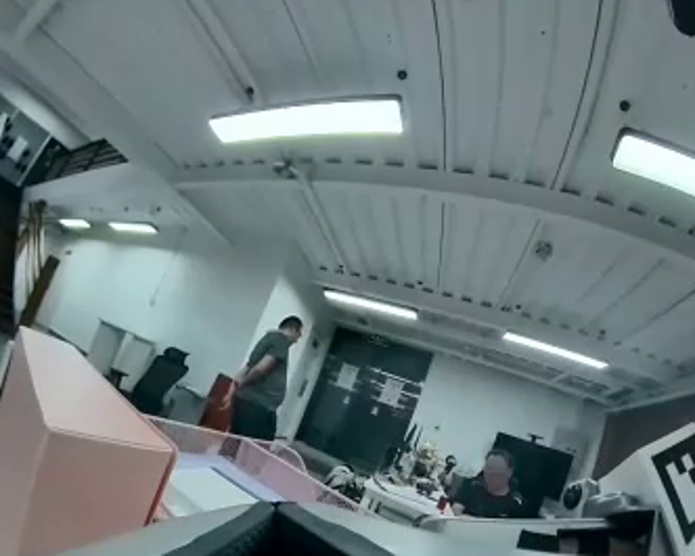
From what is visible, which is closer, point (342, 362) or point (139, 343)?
point (139, 343)

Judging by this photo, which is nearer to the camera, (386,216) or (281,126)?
(281,126)

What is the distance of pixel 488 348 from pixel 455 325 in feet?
1.894

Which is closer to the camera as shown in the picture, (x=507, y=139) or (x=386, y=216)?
(x=507, y=139)

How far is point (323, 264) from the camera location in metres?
4.322

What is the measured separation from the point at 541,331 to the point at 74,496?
4351 millimetres

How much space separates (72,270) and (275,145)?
4669 mm

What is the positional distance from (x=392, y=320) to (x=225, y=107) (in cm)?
355.8

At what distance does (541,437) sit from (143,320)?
609.1 cm

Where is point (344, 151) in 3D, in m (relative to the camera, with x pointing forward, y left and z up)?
(2.425, 0.003, 0.961)

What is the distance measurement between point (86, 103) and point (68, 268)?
3899mm

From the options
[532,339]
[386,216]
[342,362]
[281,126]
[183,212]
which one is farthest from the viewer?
[342,362]

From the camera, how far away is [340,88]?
193.0cm

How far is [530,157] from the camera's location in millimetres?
1947

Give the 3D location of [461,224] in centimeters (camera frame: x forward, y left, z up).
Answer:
(275.6, -96.6, 46.4)

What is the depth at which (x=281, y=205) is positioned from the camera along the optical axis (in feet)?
10.952

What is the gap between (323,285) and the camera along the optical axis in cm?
441.8

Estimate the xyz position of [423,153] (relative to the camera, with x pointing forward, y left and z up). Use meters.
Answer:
(2.229, -0.537, 0.861)

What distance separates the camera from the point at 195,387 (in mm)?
3143

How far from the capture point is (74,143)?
183.42 inches

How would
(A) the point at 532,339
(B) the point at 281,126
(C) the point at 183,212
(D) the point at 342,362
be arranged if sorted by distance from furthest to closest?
(D) the point at 342,362 → (C) the point at 183,212 → (A) the point at 532,339 → (B) the point at 281,126

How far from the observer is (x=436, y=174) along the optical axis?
2.295m

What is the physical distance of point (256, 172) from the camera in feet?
8.937
